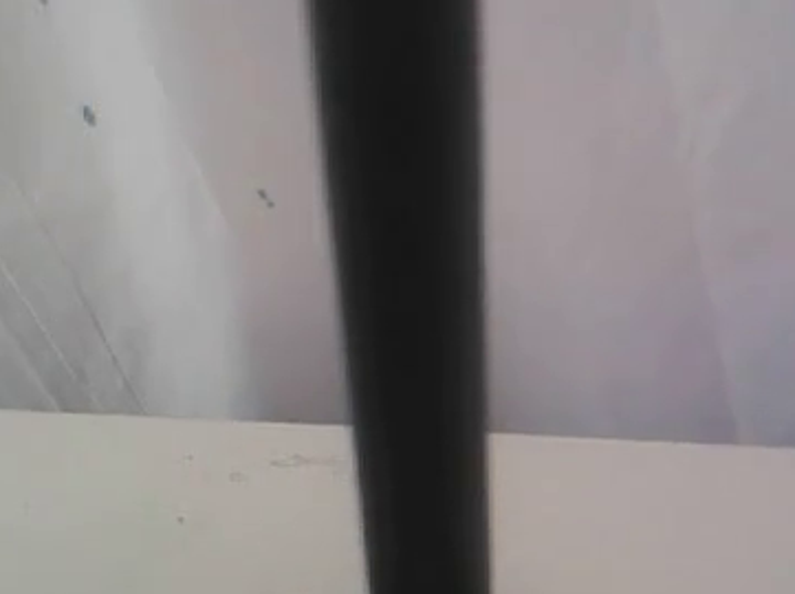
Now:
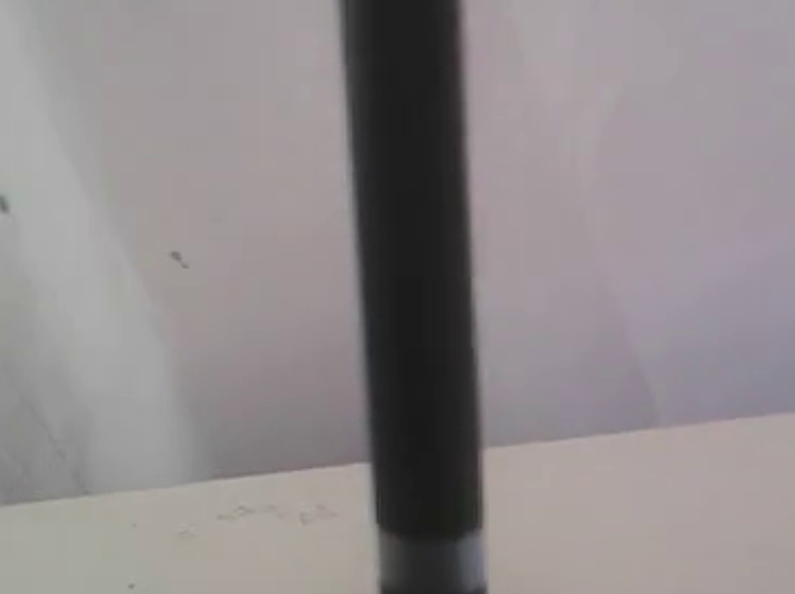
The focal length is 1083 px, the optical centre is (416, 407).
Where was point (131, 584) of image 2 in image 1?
[181, 518]
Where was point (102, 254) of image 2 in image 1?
[182, 178]
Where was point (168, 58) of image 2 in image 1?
out of view
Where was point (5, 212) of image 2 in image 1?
[91, 123]
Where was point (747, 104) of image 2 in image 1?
out of view
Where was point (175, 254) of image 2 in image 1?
[256, 189]
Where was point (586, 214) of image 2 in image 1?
[684, 209]
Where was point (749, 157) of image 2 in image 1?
out of view
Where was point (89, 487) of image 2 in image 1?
[139, 397]
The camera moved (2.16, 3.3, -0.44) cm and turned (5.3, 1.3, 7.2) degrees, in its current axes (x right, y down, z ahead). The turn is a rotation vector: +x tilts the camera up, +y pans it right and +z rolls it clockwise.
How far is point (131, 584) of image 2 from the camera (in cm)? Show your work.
In image 1: (181, 518)
Lens distortion: small
Without the rotation = (181, 518) rotated by (-5.3, -1.3, -7.2) degrees = (174, 652)
Parallax in y = 652 - 584 = 68 px
Pixels from centre = 652 - 407 = 245 px
Depth = (focal length * move down - pixels from centre * move ahead) / parallax = (1083 * 3.3 - 245 * (-0.44)) / 68 = (3573.9 - (-107.8)) / 68 = 3681.7 / 68 = 54.1 cm
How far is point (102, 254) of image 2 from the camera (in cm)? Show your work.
In image 1: (182, 178)
Lens distortion: small
Without the rotation = (182, 178) rotated by (-5.3, -1.3, -7.2) degrees = (139, 312)
Parallax in y = 312 - 254 = 58 px
Pixels from centre = 312 - 407 = -95 px
Depth = (focal length * move down - pixels from centre * move ahead) / parallax = (1083 * 3.3 - (-95) * (-0.44)) / 58 = (3573.9 - 41.8) / 58 = 3532.1 / 58 = 60.9 cm
